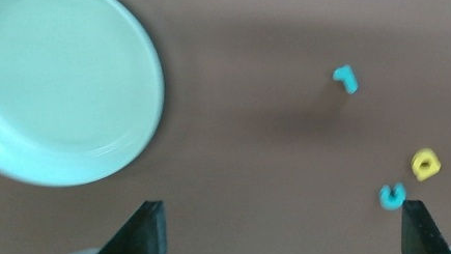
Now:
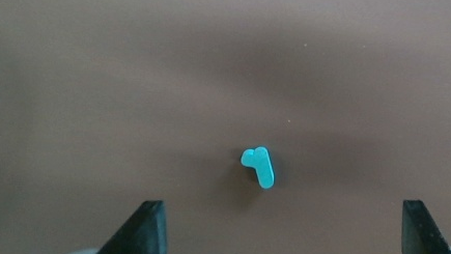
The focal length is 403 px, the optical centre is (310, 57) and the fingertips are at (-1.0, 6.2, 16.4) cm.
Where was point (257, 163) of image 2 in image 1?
[344, 77]
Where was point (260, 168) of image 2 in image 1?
[346, 80]
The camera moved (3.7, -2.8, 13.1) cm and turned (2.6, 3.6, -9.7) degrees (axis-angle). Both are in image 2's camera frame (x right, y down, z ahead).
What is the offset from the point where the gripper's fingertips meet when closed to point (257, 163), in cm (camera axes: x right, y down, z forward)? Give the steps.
Same point in image 1: (344, 77)
Lens distortion: small
With the camera's turn undone = (344, 77) rotated by (-2.6, -3.6, 9.7) degrees = (313, 99)
Parallax in y = 99 − 163 = -64 px
Pixels from centre = 99 − 57 = 42 px
Depth = (focal length × move down − pixels from centre × move ahead) ÷ parallax = (403 × (-2.8) − 42 × 13.1) ÷ (-64) = (-1128.4 − 550.2) ÷ (-64) = -1678.6 ÷ (-64) = 26.2 cm
Right of the camera = (x − centre x) × depth ÷ focal length = (257 − 310) × 26.2 ÷ 403 = -3.4 cm
Down from the camera = (y − centre y) × depth ÷ focal length = (163 − 57) × 26.2 ÷ 403 = 6.9 cm
From the fingertips = (right, down, depth) − fingertips = (-3.4, 6.9, 26.2) − (-1.0, 6.2, 16.4) = (-2.4, 0.7, 9.8) cm
Between the fingers? no
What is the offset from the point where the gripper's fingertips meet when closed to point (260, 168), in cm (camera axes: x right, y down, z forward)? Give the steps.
Same point in image 1: (346, 80)
Lens distortion: small
With the camera's turn undone = (346, 80) rotated by (-2.6, -3.6, 9.7) degrees = (315, 102)
Parallax in y = 102 − 168 = -66 px
Pixels from centre = 102 − 57 = 45 px
Depth = (focal length × move down − pixels from centre × move ahead) ÷ parallax = (403 × (-2.8) − 45 × 13.1) ÷ (-66) = (-1128.4 − 589.5) ÷ (-66) = -1717.9 ÷ (-66) = 26.0 cm
Right of the camera = (x − centre x) × depth ÷ focal length = (260 − 310) × 26.0 ÷ 403 = -3.2 cm
Down from the camera = (y − centre y) × depth ÷ focal length = (168 − 57) × 26.0 ÷ 403 = 7.2 cm
From the fingertips = (right, down, depth) − fingertips = (-3.2, 7.2, 26.0) − (-1.0, 6.2, 16.4) = (-2.2, 1.0, 9.6) cm
Between the fingers? no
